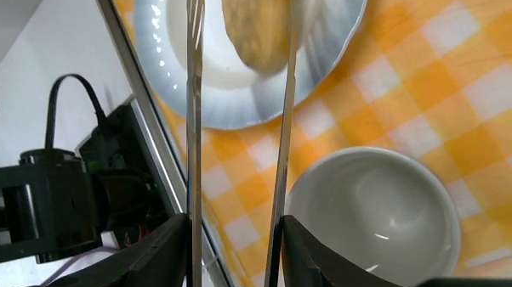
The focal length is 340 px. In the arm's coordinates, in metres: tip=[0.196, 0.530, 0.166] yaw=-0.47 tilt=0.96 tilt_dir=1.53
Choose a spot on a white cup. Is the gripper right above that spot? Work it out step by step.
White cup: at (371, 202)
Where the gripper would land: (324, 198)
Error right in the image ≈ 0.039 m
Error up in the image ≈ 0.001 m
Image right, in the arm's axes = (cos(yaw), sin(yaw)) = (cos(-0.47), sin(-0.47)) = (0.892, -0.453)
Image up, in the arm's axes = (-sin(yaw), cos(yaw)) = (0.453, 0.892)
Move = error right × image right + error up × image up = 0.039 × (0.892, -0.453) + 0.001 × (0.453, 0.892) = (0.035, -0.017) m
Target = tip + move = (0.196, 0.530) + (0.035, -0.017) = (0.231, 0.513) m
Distance to move = √(0.035² + (-0.017)²) = 0.039 m
Lined up (within 0.02 m)? 0.039 ≥ 0.02, so no
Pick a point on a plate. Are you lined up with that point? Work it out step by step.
Plate: at (241, 99)
Where the gripper would land: (324, 198)
Error right in the image ≈ -0.058 m
Error up in the image ≈ 0.076 m
Image right, in the arm's axes = (cos(yaw), sin(yaw)) = (cos(-0.47), sin(-0.47)) = (0.892, -0.453)
Image up, in the arm's axes = (-sin(yaw), cos(yaw)) = (0.453, 0.892)
Move = error right × image right + error up × image up = -0.058 × (0.892, -0.453) + 0.076 × (0.453, 0.892) = (-0.017, 0.094) m
Target = tip + move = (0.196, 0.530) + (-0.017, 0.094) = (0.179, 0.624) m
Distance to move = √((-0.017)² + 0.094²) = 0.096 m
Lined up (within 0.02 m)? 0.096 ≥ 0.02, so no
